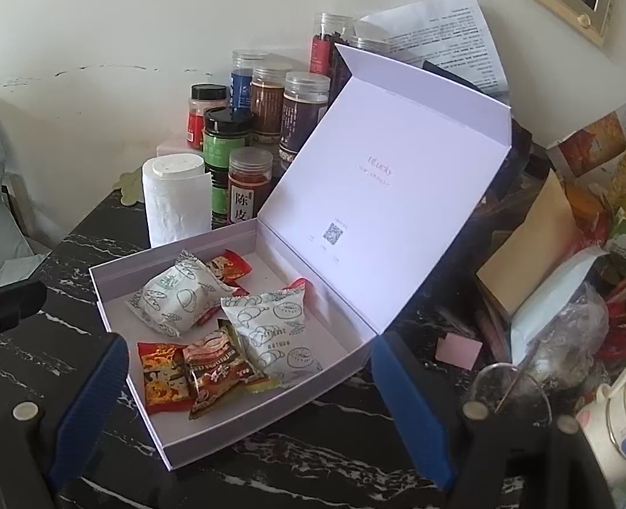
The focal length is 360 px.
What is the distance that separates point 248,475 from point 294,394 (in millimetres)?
85

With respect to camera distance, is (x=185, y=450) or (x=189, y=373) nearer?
(x=185, y=450)

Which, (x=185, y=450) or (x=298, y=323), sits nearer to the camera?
(x=185, y=450)

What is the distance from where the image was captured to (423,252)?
337 mm

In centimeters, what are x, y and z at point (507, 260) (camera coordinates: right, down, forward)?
(24.5, 0.9, 40.7)

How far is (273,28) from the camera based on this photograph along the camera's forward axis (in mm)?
489

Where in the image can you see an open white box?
(158, 425)

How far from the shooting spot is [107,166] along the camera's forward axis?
0.664 meters

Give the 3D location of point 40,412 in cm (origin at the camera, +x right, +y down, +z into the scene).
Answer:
(-6.1, 3.9, 6.1)

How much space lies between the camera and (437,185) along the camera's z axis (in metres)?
0.339

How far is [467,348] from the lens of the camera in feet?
1.290

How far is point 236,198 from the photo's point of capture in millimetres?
477

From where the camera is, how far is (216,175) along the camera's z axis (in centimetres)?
50.2

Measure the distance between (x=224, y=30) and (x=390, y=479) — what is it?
646 mm

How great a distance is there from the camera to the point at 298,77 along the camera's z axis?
1.375ft

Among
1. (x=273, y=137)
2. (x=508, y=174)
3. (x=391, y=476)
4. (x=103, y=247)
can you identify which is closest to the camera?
(x=391, y=476)

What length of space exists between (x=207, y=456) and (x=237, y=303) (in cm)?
14.9

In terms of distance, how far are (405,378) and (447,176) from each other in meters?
0.283
